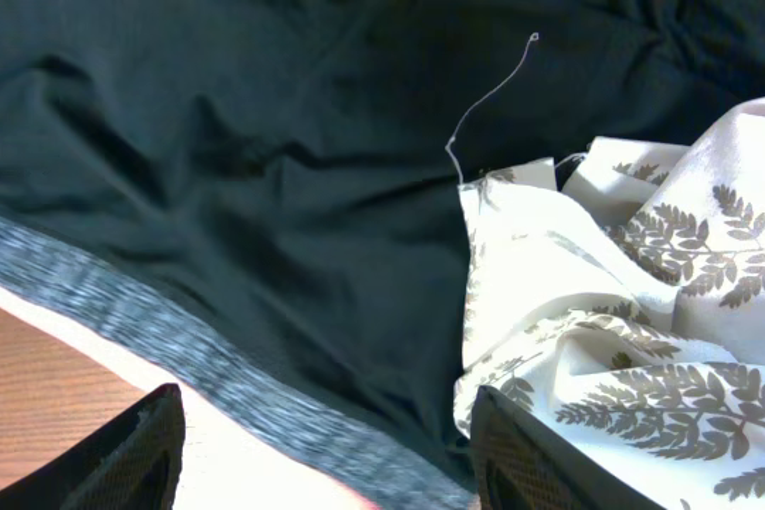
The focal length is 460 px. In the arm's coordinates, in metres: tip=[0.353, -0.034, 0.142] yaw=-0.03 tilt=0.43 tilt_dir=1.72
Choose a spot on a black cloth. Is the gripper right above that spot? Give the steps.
Black cloth: pixel (207, 135)
Going straight down, the gripper lands at: (351, 316)
Error right in the picture ≈ -0.079 m
Error up in the picture ≈ 0.097 m
Picture right, in the arm's axes = (cos(yaw), sin(yaw)) = (cos(-0.03), sin(-0.03)) = (1.000, -0.030)
Picture up, in the arm's axes = (-sin(yaw), cos(yaw)) = (0.030, 1.000)
Move = error right × picture right + error up × picture up = -0.079 × (1.000, -0.030) + 0.097 × (0.030, 1.000) = (-0.076, 0.099) m
New position = tip + move = (0.353, -0.034) + (-0.076, 0.099) = (0.277, 0.065) m
Length of the move = √((-0.076)² + 0.099²) = 0.125 m
Lined up (within 0.02 m)? 0.125 ≥ 0.02, so no
